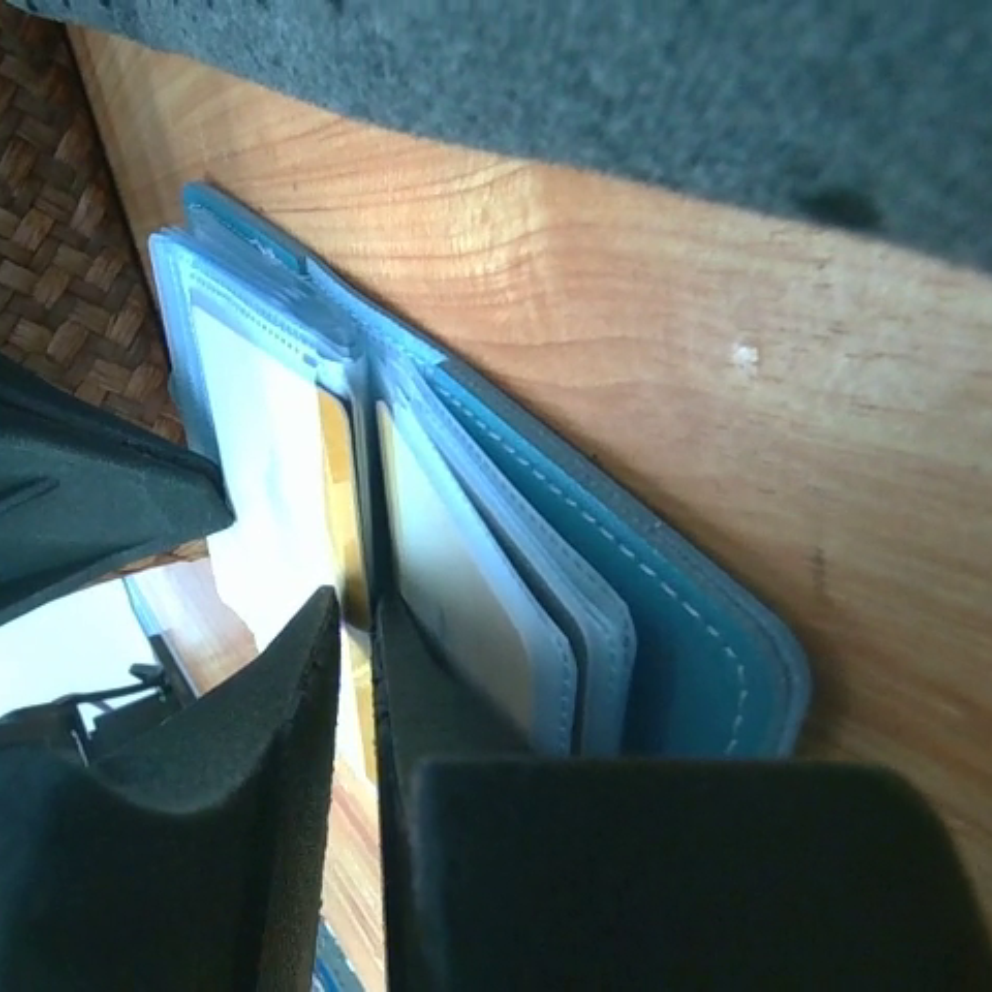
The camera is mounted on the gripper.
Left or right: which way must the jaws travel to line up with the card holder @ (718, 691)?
right
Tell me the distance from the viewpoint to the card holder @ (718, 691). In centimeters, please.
8.0 cm
